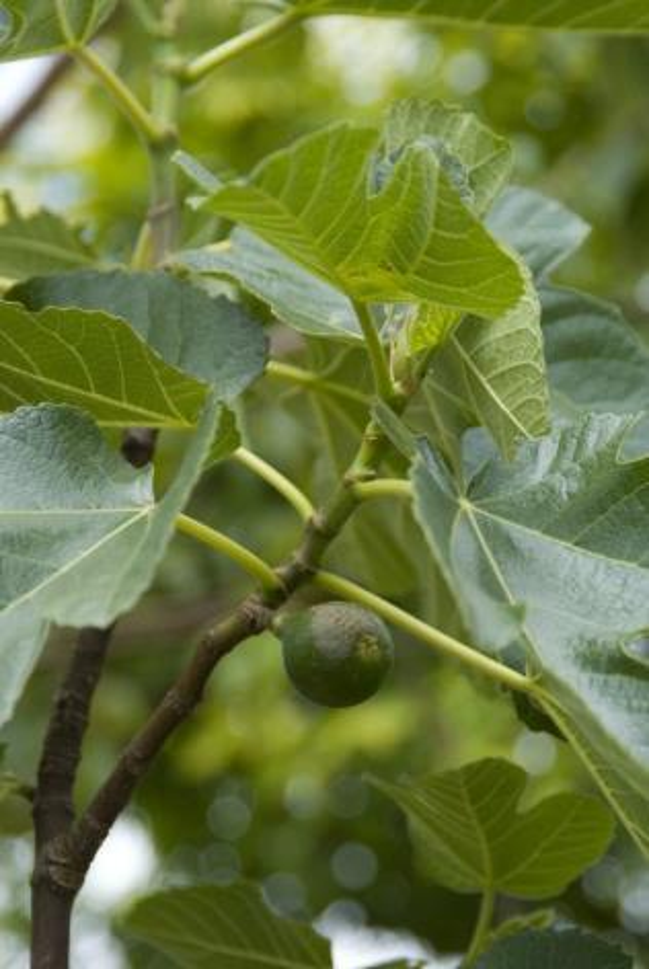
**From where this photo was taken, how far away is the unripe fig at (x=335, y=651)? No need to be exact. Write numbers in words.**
eighty-three centimetres

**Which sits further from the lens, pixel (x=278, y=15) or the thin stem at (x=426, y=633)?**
pixel (x=278, y=15)

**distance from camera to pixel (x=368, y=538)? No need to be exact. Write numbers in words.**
one hundred thirteen centimetres

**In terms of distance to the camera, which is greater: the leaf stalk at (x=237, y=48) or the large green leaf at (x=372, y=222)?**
the leaf stalk

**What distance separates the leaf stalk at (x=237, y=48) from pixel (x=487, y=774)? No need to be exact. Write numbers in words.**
thirty centimetres

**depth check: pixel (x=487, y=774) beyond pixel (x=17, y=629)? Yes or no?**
yes

